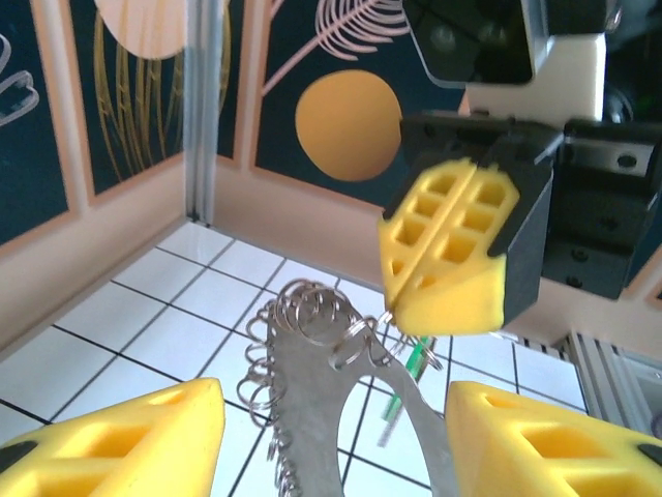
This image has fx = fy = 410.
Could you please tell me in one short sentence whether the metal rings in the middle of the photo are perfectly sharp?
No, the rings look a little soft rather than perfectly sharp.
What is the distance between the camera and pixel (x=221, y=467)?
It's 16.2 inches away.
What's the 3D distance the aluminium corner post at pixel (x=202, y=105) to pixel (x=221, y=467)?
I get 21.8 inches.
How far away does the aluminium corner post at pixel (x=202, y=105) sit from the point where this was shot?
Roughly 27.2 inches from the viewpoint.
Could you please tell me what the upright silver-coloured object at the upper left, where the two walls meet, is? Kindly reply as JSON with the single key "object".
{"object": "metal corner post"}
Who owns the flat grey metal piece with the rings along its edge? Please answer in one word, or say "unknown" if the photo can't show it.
Unknown
Estimate how far from the lens pixel (x=99, y=311) is.
It's 21.3 inches away.
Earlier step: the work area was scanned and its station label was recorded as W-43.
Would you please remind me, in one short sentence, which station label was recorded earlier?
The recorded station label was W-43.
